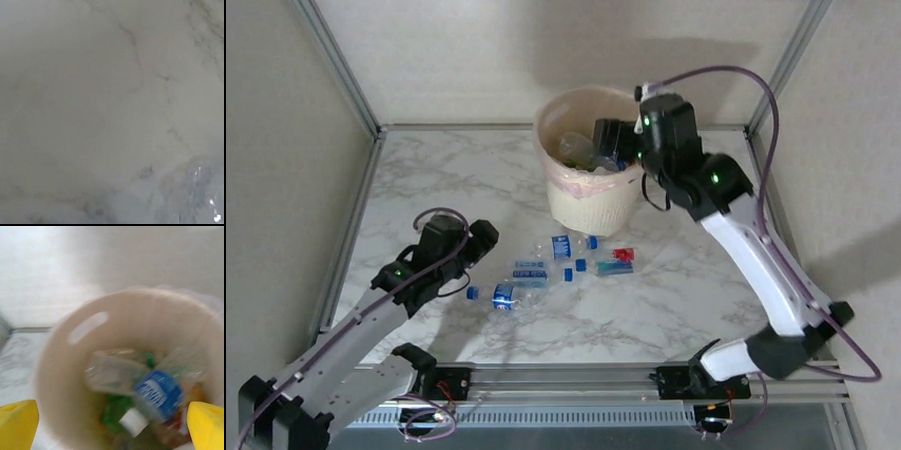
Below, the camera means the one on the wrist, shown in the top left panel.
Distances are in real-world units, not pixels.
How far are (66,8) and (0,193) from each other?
11.8 centimetres

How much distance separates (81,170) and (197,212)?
7.8cm

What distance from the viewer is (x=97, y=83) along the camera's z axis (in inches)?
10.39

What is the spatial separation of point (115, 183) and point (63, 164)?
0.131 ft

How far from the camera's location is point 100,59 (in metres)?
0.266

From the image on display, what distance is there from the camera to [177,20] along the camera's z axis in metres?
0.304

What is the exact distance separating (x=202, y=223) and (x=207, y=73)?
0.127 meters

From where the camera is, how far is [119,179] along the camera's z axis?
0.881 feet

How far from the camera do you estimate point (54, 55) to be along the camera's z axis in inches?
9.83

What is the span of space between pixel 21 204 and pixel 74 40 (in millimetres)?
105

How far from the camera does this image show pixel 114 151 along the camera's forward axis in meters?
0.268

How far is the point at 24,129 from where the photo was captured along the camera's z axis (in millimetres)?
237

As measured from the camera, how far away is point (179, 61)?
303 mm

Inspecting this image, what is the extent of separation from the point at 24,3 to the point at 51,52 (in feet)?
0.104

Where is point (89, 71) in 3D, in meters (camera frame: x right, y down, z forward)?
(-0.014, -0.026, 0.261)

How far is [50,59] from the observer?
0.814 feet

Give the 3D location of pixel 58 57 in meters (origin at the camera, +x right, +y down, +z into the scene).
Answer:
(-0.032, -0.033, 0.251)

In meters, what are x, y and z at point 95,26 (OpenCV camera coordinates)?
(-0.010, -0.056, 0.266)
